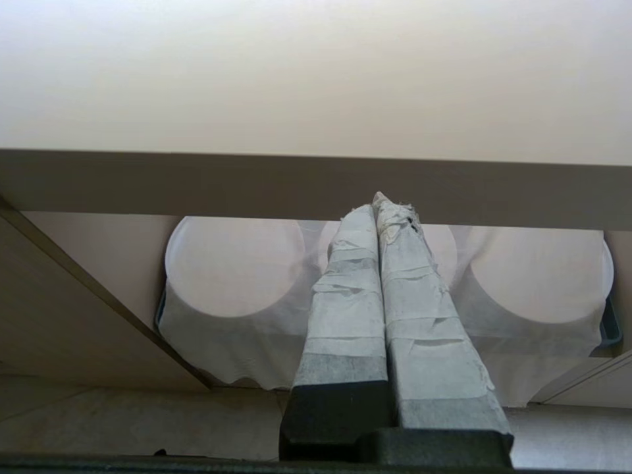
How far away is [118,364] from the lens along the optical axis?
0.888 m

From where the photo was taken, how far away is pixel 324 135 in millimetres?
316

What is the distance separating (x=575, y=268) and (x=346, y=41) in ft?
1.822

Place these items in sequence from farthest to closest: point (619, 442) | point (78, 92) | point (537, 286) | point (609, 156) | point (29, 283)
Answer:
point (619, 442) > point (537, 286) > point (29, 283) > point (78, 92) > point (609, 156)

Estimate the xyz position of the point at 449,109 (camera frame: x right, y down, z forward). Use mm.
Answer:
(106, -100, 324)

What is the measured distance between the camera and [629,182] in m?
0.303

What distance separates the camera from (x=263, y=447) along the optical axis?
1.018m

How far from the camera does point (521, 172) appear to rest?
0.301m

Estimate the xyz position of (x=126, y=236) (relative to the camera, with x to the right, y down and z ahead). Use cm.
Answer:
(-28.2, -0.1, 64.5)

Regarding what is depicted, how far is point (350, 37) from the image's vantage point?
1.258ft

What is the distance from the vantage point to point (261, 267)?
0.738 meters

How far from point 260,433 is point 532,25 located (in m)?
1.004

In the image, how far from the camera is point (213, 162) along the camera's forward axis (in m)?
0.321

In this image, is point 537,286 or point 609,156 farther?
point 537,286

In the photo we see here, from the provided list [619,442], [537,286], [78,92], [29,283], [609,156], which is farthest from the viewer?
[619,442]

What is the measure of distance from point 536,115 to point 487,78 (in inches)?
2.17

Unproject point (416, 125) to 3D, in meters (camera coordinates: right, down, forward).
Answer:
(0.077, -0.085, 0.317)

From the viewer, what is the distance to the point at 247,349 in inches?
29.84

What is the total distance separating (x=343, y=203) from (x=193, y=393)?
0.917 metres

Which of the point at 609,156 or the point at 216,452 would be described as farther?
the point at 216,452

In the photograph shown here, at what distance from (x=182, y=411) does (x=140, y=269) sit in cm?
55.3

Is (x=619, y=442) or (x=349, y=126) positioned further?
(x=619, y=442)

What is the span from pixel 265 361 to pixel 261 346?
6.0 cm
